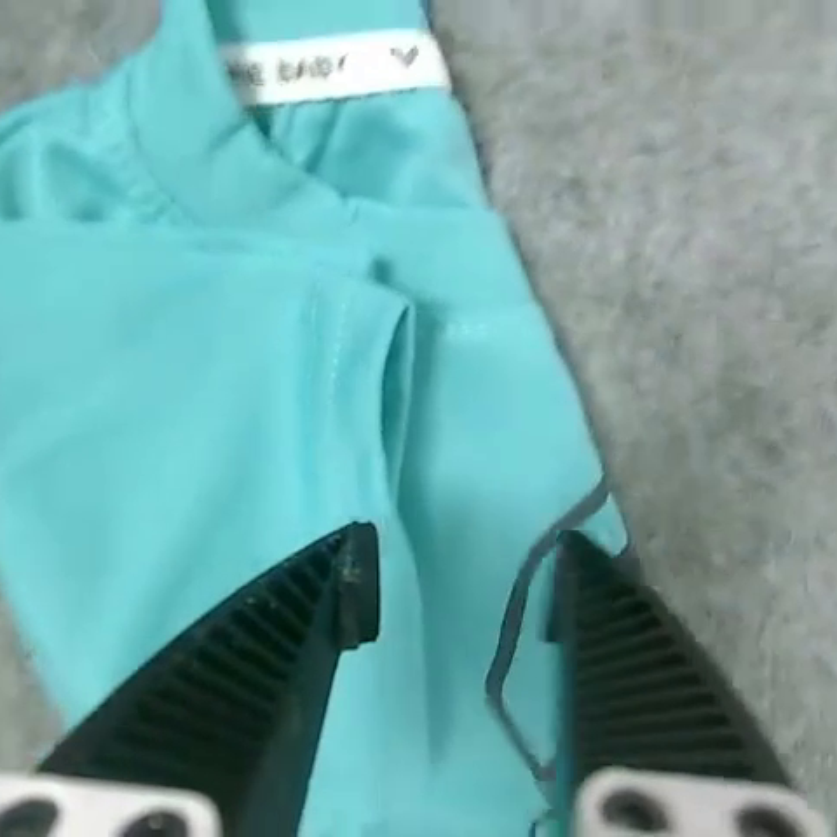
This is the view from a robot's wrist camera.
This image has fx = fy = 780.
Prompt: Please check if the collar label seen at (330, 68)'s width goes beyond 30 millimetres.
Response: No

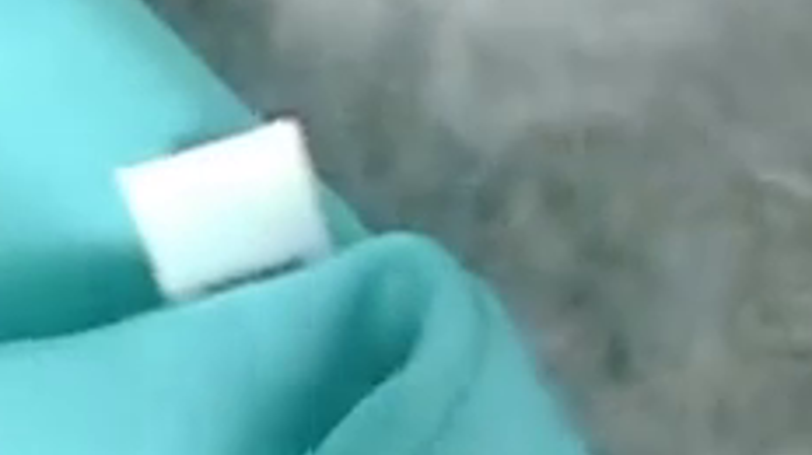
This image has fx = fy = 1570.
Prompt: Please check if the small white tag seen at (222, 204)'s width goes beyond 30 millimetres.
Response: No

